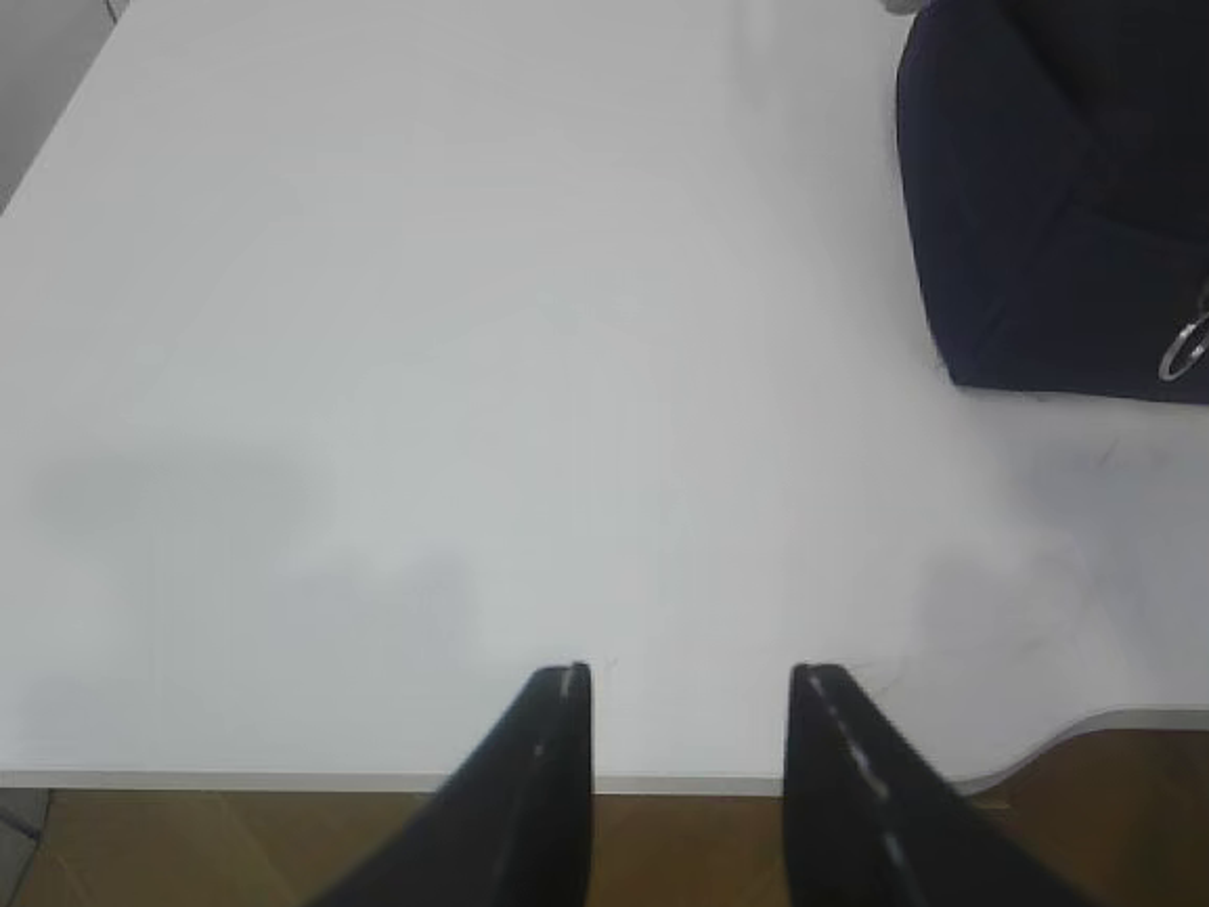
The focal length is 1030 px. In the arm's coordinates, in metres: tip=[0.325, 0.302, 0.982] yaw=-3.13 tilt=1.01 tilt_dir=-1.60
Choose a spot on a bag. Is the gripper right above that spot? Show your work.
Bag: pixel (1124, 187)
Going straight down, the gripper lands: below the picture
Offset right in the picture ≈ 0.132 m
Offset up in the picture ≈ 0.204 m
Picture right, in the arm's axes = (cos(yaw), sin(yaw)) = (cos(-3.13), sin(-3.13)) = (-1.000, -0.012)
Picture up, in the arm's axes = (-sin(yaw), cos(yaw)) = (0.012, -1.000)
Move = offset right × picture right + offset up × picture up = 0.132 × (-1.000, -0.012) + 0.204 × (0.012, -1.000) = (-0.130, -0.206) m
Goal = tip + move = (0.325, 0.302) + (-0.130, -0.206) = (0.195, 0.096) m
Distance to move = √((-0.130)² + (-0.206)²) = 0.244 m
Lined up (within 0.02 m)? 0.244 ≥ 0.02, so no
